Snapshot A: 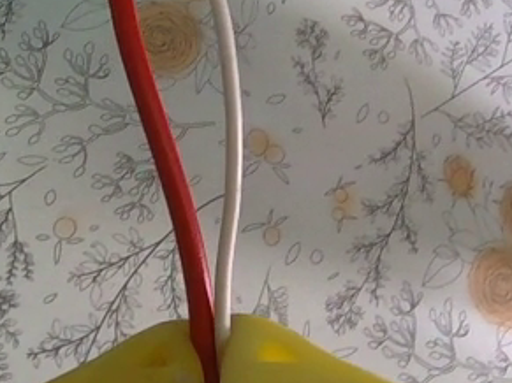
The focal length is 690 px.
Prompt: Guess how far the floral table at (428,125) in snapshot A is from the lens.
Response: 0.350 metres from the camera.

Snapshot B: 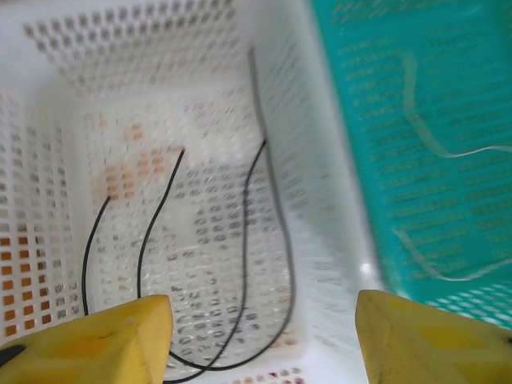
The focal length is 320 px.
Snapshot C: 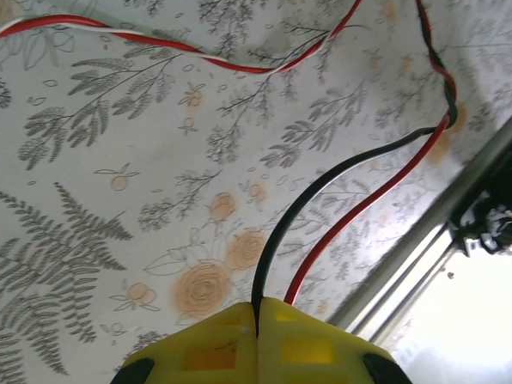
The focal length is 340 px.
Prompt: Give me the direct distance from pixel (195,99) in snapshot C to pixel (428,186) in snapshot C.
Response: I'd say 0.253 metres.

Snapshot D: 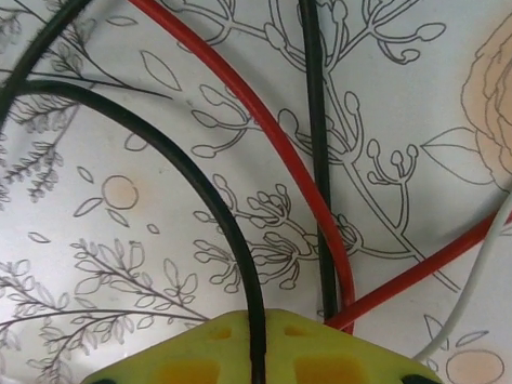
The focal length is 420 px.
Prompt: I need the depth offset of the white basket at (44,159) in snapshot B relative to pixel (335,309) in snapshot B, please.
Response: My estimate is 0.043 metres.

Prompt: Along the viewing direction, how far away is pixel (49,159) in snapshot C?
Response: Maybe 0.164 metres.

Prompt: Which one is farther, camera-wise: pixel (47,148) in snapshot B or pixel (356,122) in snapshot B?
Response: pixel (47,148) in snapshot B

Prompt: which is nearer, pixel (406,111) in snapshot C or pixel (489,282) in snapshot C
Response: That's pixel (406,111) in snapshot C.

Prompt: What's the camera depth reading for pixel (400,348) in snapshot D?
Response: 0.103 metres, roughly.

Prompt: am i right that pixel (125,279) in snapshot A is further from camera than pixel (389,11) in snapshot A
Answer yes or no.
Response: No.

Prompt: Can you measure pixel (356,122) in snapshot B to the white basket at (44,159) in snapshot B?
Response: 0.264 metres

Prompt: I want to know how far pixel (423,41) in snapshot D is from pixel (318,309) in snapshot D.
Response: Somewhere around 0.064 metres.

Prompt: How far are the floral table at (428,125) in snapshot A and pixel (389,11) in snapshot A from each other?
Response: It comes to 0.063 metres.

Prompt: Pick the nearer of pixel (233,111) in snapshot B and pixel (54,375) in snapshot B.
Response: Closer: pixel (54,375) in snapshot B

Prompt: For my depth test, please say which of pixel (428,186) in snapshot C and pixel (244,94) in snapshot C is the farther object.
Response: Pixel (428,186) in snapshot C.

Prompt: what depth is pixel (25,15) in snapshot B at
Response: Depth: 0.233 metres.

